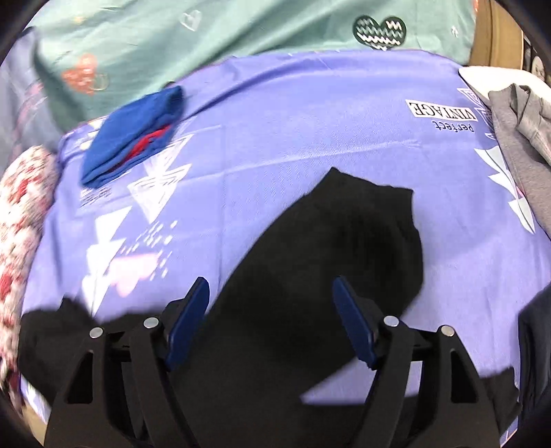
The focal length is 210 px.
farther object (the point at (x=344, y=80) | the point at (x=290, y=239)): the point at (x=344, y=80)
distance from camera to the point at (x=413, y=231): 0.15 m
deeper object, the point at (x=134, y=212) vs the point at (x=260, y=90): the point at (x=260, y=90)
